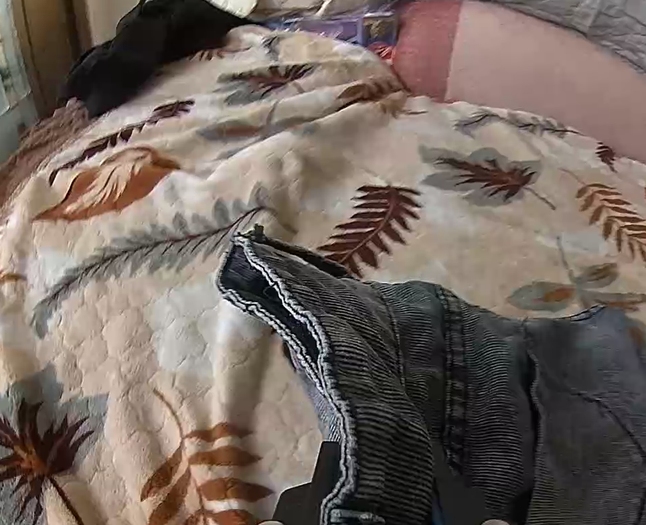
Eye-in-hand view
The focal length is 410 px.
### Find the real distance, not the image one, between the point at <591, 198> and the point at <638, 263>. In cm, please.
10.8 cm

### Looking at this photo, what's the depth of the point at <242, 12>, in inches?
23.5 in

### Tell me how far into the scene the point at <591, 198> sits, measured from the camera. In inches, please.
16.4 in

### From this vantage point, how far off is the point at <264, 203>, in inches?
12.7 in

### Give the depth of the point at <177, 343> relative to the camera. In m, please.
0.250 m

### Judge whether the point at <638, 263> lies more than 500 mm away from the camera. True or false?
false

